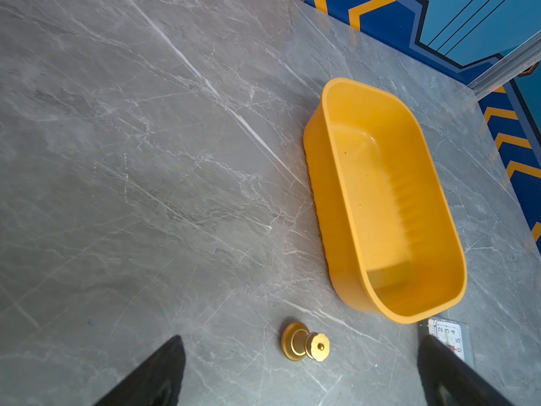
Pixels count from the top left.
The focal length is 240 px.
Of the yellow bin at pixel [389, 236] and the brass knob at pixel [301, 343], the camera is closer to the brass knob.
The actual distance between the yellow bin at pixel [389, 236] and the brass knob at pixel [301, 343] is close to 186 mm.
The span of the yellow bin at pixel [389, 236] along its longest direction is 240 mm.
